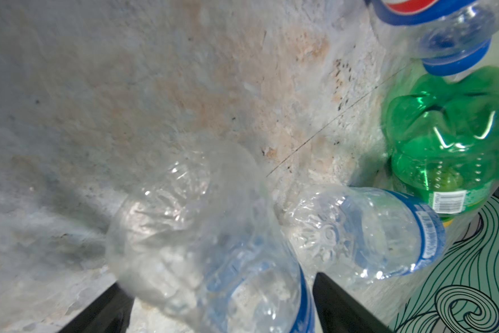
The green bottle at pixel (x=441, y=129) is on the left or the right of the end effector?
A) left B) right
B
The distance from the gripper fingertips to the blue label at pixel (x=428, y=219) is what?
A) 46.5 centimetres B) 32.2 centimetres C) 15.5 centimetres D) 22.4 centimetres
C
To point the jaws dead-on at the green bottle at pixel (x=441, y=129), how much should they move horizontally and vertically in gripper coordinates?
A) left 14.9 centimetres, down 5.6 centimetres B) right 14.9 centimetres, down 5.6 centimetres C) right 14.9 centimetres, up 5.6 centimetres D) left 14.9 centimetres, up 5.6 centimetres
C
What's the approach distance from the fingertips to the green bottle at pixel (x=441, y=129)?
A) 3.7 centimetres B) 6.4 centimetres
B
